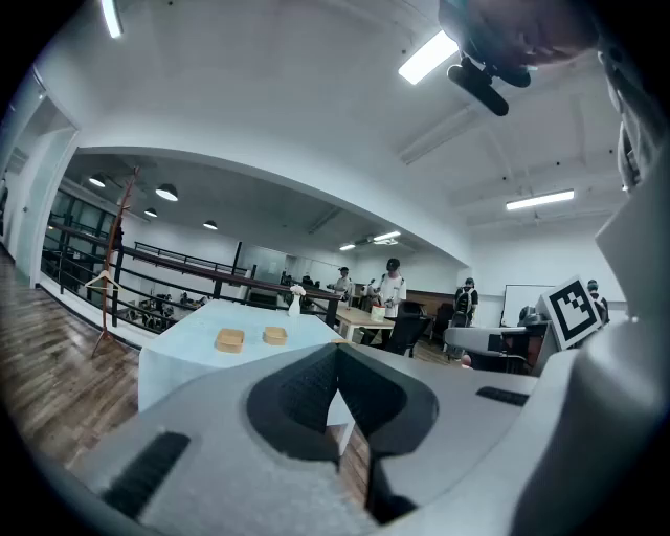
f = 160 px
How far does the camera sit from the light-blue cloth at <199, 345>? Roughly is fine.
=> roughly 0.5 meters
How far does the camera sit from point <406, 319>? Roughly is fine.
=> roughly 1.3 meters
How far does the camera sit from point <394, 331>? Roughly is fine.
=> roughly 1.4 meters
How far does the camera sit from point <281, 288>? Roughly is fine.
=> roughly 1.6 meters
